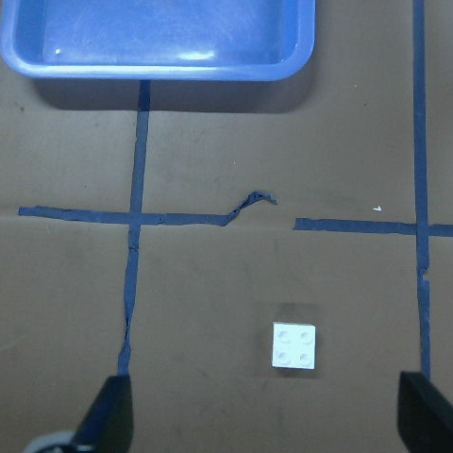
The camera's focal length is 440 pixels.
Question: Wrist camera view: which way, up or down, to aim the gripper at the blue tray at pixel 193,40?
Answer: up

Question: Estimate how far the blue tray at pixel 193,40 sits to the left or right of the gripper tips. No need to be exact.
Answer: left by 5 centimeters

Question: Is the blue tray at pixel 193,40 beyond where the jaws end up after a 30 centimeters advance along their pointing direction?
Answer: no

